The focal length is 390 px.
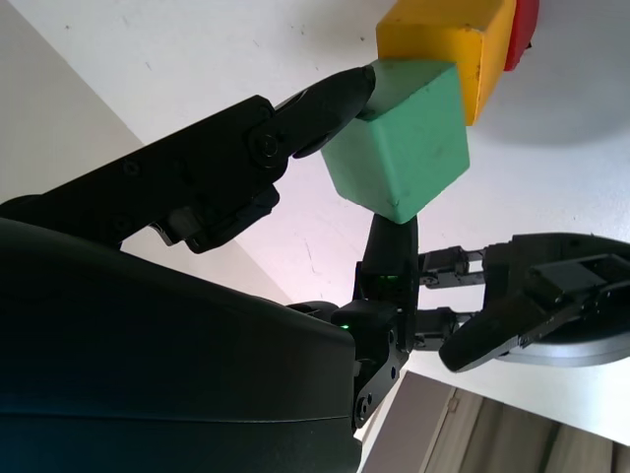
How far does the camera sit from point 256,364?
7.1cm

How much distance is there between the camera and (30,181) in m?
0.56

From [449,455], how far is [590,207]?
4.761ft

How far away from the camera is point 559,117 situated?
0.26 m

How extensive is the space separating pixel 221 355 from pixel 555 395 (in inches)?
25.69

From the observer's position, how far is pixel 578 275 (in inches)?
6.94

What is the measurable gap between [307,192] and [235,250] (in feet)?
1.08

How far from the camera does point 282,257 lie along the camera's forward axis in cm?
70.7

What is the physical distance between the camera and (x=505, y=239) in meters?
0.38

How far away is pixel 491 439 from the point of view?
145.0cm

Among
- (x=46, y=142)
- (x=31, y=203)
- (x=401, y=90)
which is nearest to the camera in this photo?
(x=31, y=203)

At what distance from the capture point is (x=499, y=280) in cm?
23.8

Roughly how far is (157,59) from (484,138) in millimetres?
371

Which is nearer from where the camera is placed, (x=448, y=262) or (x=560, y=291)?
(x=560, y=291)

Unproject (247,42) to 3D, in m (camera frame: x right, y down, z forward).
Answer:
(-0.070, -0.178, 0.353)

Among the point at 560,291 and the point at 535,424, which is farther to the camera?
the point at 535,424

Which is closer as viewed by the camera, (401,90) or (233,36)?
(401,90)

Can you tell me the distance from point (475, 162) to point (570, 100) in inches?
3.46

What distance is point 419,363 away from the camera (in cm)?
71.5

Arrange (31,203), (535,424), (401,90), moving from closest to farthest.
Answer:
1. (31,203)
2. (401,90)
3. (535,424)

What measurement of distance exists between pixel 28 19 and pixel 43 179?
0.720 ft

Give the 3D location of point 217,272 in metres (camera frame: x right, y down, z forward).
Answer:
(-0.207, 0.068, 0.752)

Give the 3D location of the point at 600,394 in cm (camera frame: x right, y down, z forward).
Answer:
(36.3, 20.5, 50.1)
